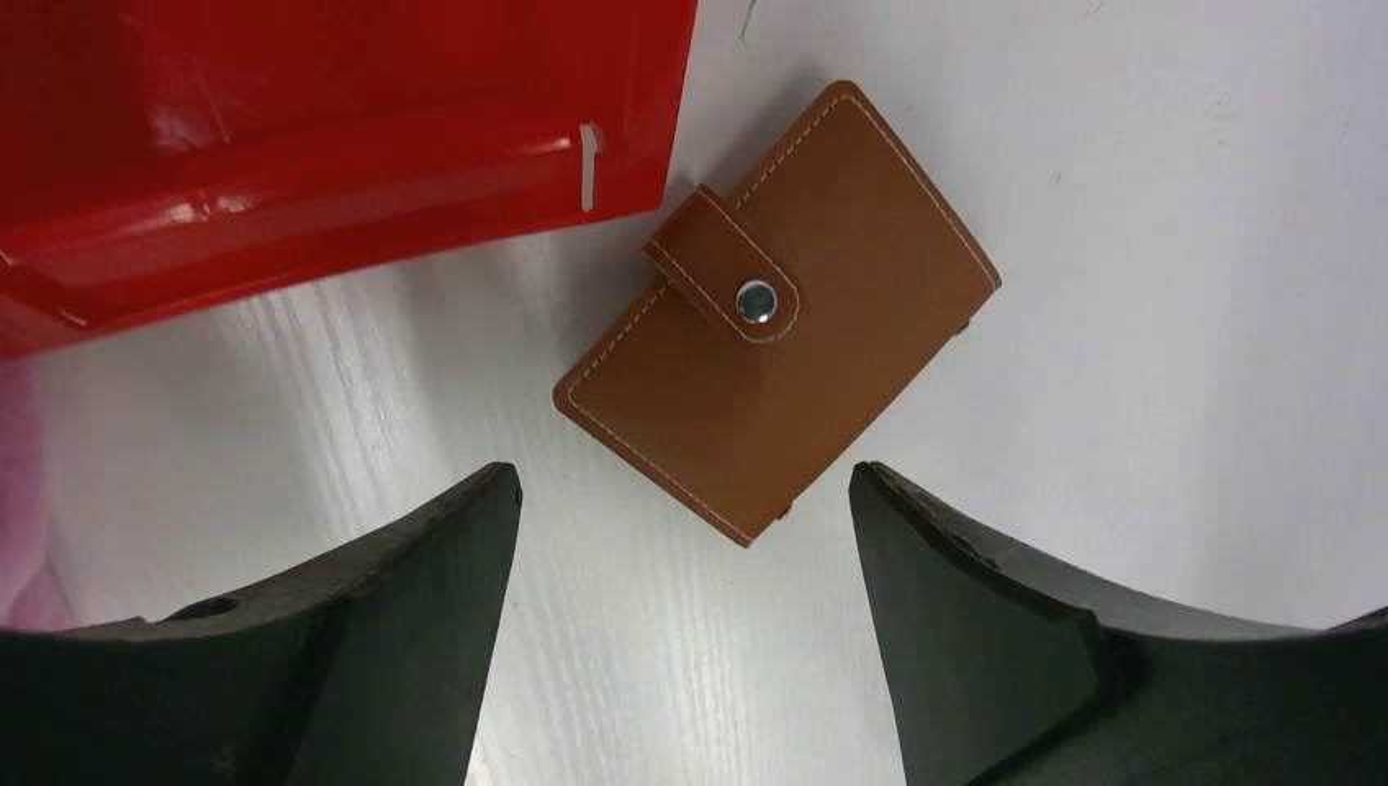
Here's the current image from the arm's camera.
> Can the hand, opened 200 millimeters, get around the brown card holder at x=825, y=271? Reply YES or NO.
YES.
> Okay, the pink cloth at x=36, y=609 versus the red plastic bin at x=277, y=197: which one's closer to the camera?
The red plastic bin.
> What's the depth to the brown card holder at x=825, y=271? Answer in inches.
Around 7.0 inches.
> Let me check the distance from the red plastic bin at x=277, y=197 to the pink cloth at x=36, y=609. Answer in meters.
Around 0.116 meters.
